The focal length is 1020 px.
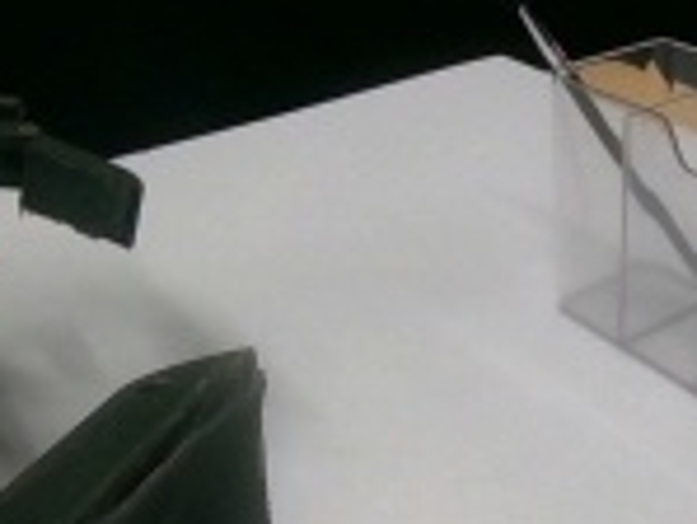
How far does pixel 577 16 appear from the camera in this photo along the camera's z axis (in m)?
1.439

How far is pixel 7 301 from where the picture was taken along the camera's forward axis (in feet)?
1.571

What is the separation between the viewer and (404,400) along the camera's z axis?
0.376 meters

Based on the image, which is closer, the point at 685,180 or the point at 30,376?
the point at 685,180

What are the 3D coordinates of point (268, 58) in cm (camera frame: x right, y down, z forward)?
(-8.0, -22.3, 119.7)

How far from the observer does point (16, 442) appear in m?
0.387

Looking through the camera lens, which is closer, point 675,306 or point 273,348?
point 675,306

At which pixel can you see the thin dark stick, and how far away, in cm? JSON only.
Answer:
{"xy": [643, 194], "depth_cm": 34.5}

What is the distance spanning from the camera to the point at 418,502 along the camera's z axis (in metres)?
0.326

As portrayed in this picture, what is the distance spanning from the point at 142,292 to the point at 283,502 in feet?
0.532

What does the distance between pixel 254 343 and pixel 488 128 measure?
23.3 cm

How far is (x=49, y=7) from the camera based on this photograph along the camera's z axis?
1.068 meters

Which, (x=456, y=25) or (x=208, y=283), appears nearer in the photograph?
(x=208, y=283)

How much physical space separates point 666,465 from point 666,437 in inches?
0.60

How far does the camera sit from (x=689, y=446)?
0.331m

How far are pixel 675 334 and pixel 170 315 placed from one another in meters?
0.213

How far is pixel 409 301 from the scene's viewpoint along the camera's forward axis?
437mm

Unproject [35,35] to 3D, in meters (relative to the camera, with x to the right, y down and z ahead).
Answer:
(-0.288, -0.212, 1.071)
